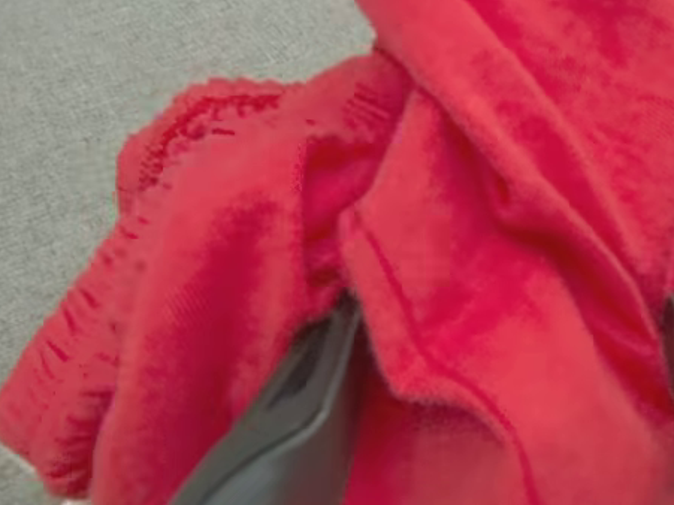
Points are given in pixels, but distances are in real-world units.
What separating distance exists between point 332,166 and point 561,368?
0.044 meters

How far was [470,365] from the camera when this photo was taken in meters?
0.085

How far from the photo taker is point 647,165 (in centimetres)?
9.4

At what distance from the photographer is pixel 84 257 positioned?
0.210 m

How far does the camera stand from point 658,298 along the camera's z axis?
0.093 m

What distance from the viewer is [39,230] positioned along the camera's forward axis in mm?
219

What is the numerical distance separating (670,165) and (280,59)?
7.35 inches

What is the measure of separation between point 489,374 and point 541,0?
0.053 metres

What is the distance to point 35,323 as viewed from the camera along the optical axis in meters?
0.197

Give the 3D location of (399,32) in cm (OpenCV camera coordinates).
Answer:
(0.8, -2.9, 9.9)

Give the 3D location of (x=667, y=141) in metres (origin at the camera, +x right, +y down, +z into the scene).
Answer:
(0.045, -0.016, 0.094)

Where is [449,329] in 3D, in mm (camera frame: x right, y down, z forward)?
(13, 9, 88)

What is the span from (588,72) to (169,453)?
3.02 inches

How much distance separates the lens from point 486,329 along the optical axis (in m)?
0.087

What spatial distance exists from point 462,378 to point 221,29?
0.734 feet

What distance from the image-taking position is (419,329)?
0.287 feet

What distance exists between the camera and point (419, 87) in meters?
0.099
